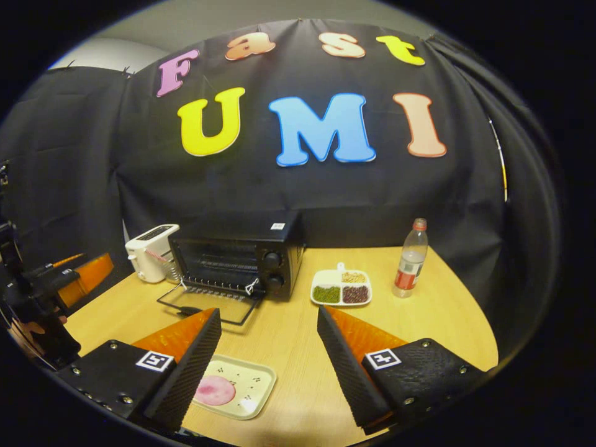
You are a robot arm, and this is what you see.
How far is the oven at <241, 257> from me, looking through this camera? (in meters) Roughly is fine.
I'd estimate 0.59 meters.
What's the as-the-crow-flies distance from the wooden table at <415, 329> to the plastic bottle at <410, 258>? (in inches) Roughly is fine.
It comes to 7 inches.
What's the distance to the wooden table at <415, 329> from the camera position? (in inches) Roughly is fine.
That's 12 inches.
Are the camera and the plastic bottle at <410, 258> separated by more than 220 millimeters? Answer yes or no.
Yes.
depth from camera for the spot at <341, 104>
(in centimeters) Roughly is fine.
57 centimeters or so.
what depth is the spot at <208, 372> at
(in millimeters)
233 millimeters.
